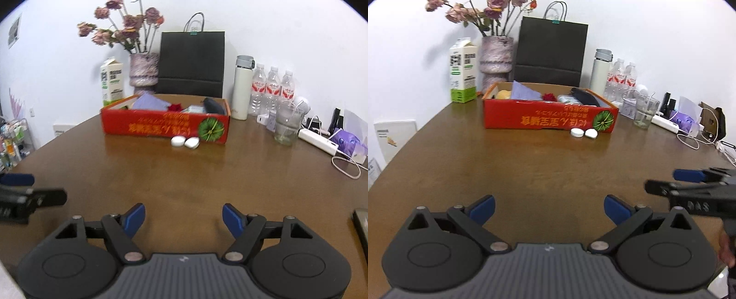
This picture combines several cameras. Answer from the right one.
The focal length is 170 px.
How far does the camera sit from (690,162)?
1.212 ft

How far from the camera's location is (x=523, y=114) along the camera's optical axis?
36.4cm

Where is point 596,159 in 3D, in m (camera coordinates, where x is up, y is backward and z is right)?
(-0.011, -0.318, 0.089)

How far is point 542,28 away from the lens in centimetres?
50.4

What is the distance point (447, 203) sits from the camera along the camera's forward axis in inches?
7.39

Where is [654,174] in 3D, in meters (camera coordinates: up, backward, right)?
(-0.042, -0.298, 0.209)

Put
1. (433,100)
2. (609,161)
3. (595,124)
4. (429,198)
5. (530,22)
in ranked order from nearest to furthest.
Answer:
(429,198)
(609,161)
(595,124)
(530,22)
(433,100)

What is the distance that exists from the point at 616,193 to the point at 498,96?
0.40m

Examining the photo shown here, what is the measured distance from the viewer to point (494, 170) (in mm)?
257

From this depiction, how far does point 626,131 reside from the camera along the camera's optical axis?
470 mm

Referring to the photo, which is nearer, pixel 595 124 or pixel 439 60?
pixel 595 124

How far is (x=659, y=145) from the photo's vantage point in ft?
1.41

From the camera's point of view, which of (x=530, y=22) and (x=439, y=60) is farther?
(x=439, y=60)

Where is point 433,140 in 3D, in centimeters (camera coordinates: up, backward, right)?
(3.0, -30.8, -25.1)

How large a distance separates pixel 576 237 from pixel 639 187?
153 mm

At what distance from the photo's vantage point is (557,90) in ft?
1.85

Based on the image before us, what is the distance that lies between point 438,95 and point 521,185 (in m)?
0.73

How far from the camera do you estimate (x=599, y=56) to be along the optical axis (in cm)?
54.1

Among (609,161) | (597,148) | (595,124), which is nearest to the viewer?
(609,161)

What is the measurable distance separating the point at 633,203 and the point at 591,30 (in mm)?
710

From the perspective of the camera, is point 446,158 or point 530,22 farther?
point 530,22

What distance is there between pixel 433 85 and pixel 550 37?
581 mm

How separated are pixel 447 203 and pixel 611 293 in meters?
0.21
